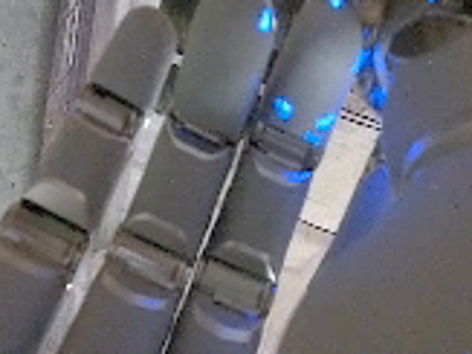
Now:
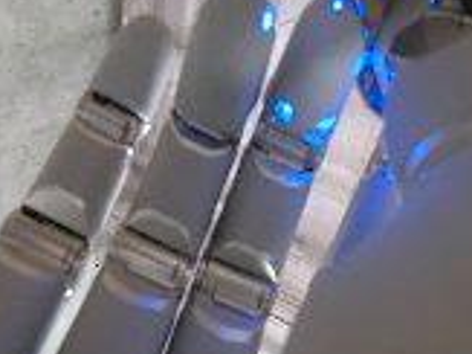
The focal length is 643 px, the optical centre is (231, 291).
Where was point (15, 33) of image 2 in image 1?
out of view
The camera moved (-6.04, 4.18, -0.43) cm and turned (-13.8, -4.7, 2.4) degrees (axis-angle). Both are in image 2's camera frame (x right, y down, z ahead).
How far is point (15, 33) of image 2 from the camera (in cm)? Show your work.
Same point in image 1: out of view, so can't triangulate
Estimated depth ≈ 75.7 cm
